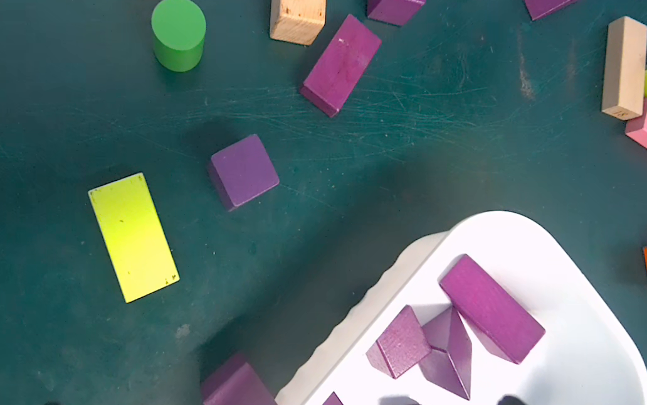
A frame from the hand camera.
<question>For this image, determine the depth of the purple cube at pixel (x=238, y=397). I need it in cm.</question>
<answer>21.9 cm.</answer>
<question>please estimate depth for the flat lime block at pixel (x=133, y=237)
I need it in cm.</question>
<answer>21.6 cm.</answer>
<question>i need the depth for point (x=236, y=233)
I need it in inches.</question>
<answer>9.9 in.</answer>
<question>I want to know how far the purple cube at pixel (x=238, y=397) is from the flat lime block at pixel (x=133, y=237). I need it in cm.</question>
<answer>9.4 cm.</answer>
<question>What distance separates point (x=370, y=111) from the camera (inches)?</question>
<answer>11.4 in.</answer>
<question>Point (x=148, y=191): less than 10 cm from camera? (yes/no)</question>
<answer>No.</answer>
